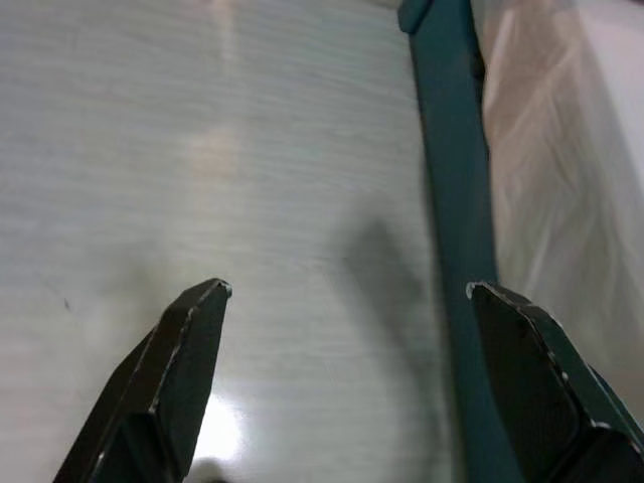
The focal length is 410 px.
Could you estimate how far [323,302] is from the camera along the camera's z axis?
2.755ft

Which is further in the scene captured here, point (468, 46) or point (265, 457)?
point (468, 46)

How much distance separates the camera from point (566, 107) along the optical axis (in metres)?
0.64

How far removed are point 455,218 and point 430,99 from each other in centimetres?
35.4

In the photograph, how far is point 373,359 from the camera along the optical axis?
828 mm

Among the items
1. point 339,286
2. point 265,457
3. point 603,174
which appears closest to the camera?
point 603,174

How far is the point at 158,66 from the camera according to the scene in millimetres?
936

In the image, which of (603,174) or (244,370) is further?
(244,370)

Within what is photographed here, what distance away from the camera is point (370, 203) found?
975 mm

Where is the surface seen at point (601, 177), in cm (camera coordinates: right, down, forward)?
(38.2, -8.7, 57.3)

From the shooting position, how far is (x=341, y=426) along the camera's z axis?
77.1 cm

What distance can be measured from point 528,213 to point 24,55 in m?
1.03

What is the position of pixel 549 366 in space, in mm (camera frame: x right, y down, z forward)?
(42, 23, 77)

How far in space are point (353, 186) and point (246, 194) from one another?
0.843 feet

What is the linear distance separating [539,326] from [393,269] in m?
0.85

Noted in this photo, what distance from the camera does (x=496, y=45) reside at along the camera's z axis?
0.80 metres

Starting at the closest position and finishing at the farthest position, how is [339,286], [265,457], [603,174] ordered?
[603,174] < [265,457] < [339,286]

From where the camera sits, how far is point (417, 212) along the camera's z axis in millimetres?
1008

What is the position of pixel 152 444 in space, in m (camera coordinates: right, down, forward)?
(-0.030, 0.035, 0.070)

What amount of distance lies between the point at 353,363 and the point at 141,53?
82.7 cm

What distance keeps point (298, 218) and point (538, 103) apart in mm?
498

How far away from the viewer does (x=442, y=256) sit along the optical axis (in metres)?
0.95

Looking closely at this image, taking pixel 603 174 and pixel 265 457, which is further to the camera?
pixel 265 457
